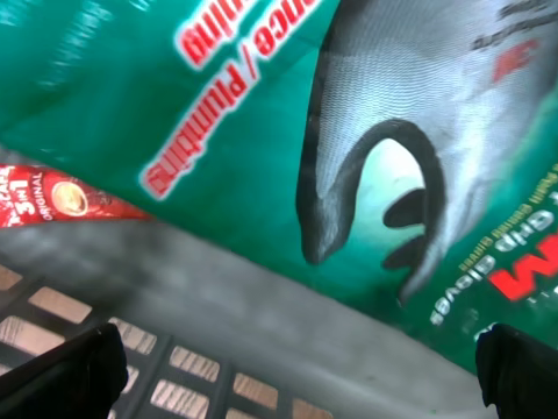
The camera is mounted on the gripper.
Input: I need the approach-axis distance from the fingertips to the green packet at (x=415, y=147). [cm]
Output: 2.9 cm
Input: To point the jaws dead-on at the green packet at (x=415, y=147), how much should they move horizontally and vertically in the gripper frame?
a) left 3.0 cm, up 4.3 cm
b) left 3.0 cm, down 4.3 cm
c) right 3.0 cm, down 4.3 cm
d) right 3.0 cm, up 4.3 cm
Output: d
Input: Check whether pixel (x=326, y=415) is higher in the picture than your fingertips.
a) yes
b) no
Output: b
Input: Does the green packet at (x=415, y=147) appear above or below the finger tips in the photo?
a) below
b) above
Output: b
